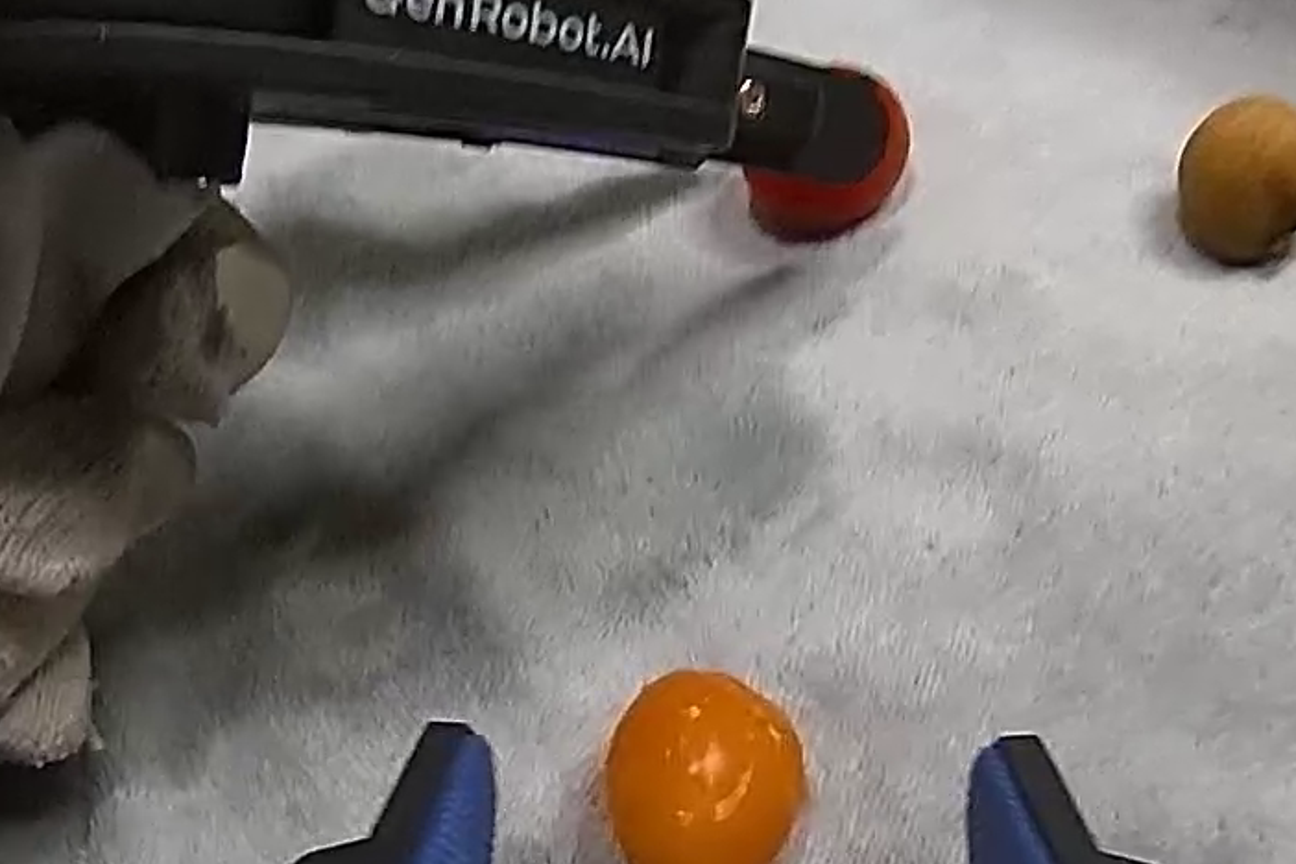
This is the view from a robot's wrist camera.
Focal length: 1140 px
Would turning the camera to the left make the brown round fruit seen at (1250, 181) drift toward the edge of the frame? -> yes
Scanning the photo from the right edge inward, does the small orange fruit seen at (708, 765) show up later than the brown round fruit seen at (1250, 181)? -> yes
